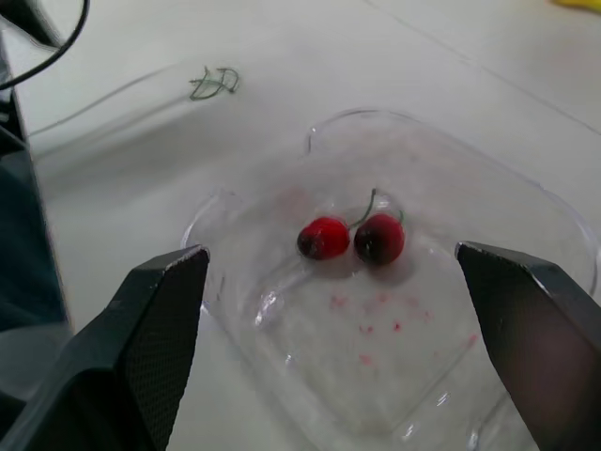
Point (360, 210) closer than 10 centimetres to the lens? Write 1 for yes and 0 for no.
0
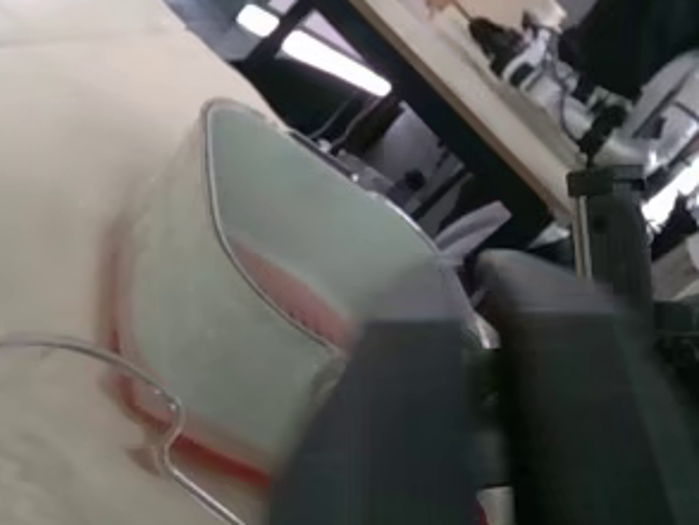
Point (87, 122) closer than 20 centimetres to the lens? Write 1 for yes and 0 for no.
0
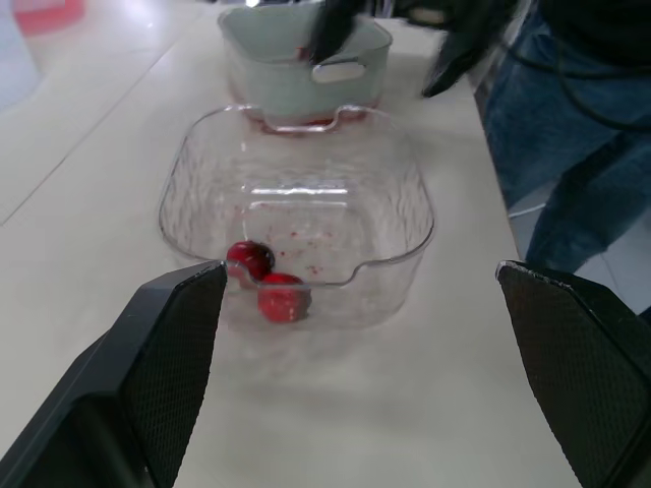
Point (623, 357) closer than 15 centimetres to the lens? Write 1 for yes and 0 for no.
1
